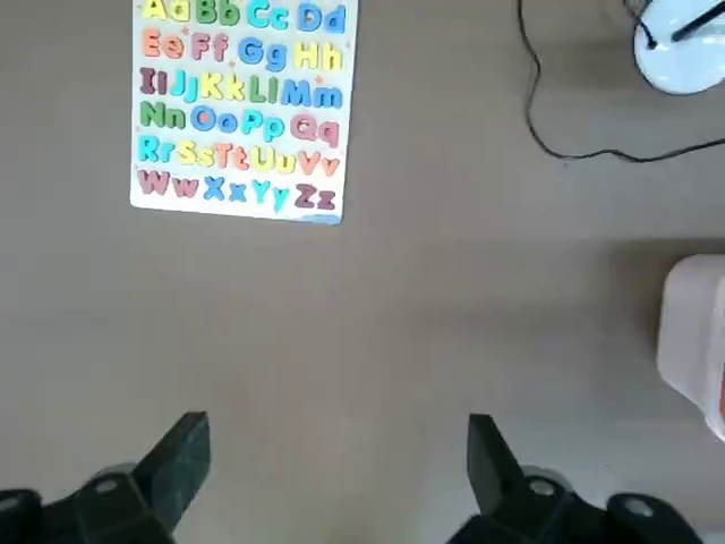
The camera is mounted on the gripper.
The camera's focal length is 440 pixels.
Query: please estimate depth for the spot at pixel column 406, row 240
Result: about 0.624 m
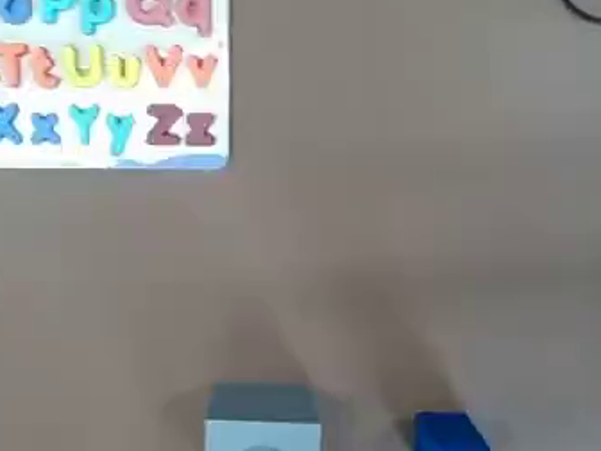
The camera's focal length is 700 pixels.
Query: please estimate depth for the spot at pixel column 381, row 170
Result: about 0.583 m
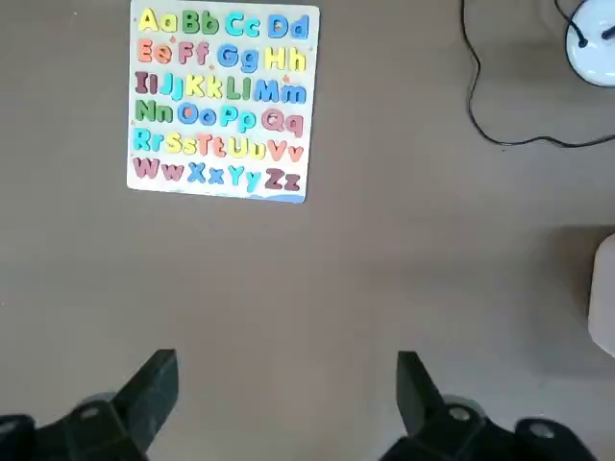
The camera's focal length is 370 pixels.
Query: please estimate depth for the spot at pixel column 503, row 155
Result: about 0.578 m
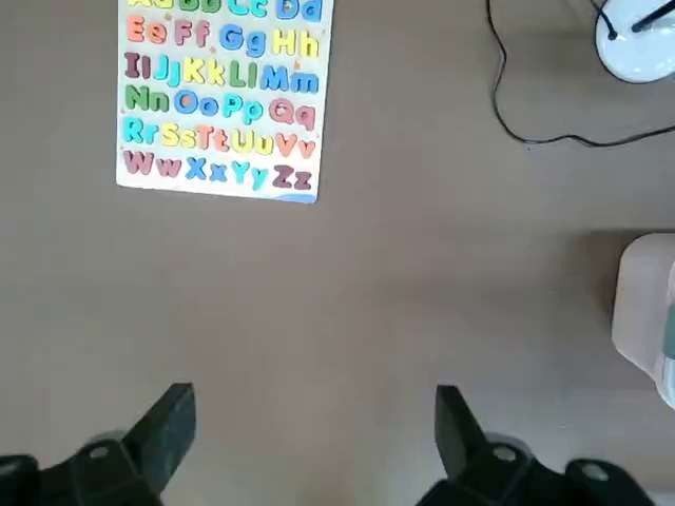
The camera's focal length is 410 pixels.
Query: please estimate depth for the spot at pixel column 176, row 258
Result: about 0.630 m
